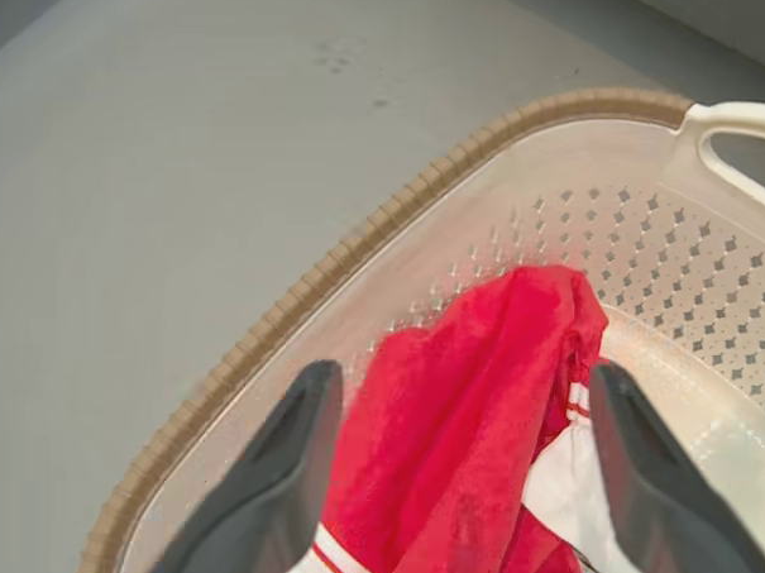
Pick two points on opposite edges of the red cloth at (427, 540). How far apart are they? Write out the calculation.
Physical size ≈ 10.4 cm
Opposite edges: (336, 540), (563, 541)
Size in pixels = √((563 - 336)² + (541 - 540)²) = 227 px
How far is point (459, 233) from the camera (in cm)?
26.2
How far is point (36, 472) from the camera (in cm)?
37.0
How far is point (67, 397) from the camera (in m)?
0.385
